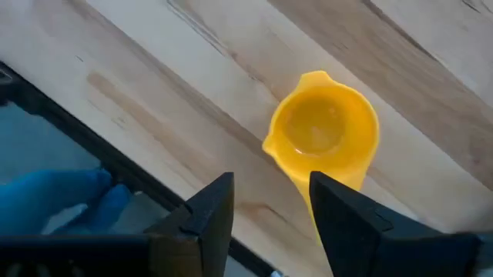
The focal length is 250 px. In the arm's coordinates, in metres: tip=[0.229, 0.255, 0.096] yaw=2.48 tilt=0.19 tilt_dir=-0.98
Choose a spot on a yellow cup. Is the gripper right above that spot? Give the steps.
Yellow cup: at (327, 128)
Where the gripper would land: (287, 127)
Error right in the image ≈ 0.032 m
Error up in the image ≈ -0.002 m
Image right, in the arm's axes = (cos(yaw), sin(yaw)) = (cos(2.48), sin(2.48)) = (-0.789, 0.614)
Image up, in the arm's axes = (-sin(yaw), cos(yaw)) = (-0.614, -0.789)
Move = error right × image right + error up × image up = 0.032 × (-0.789, 0.614) + (-0.002) × (-0.614, -0.789) = (-0.024, 0.021) m
New position = tip + move = (0.229, 0.255) + (-0.024, 0.021) = (0.205, 0.276) m
Distance to move = √((-0.024)² + 0.021²) = 0.032 m
Lined up (within 0.02 m)? 0.032 ≥ 0.02, so no
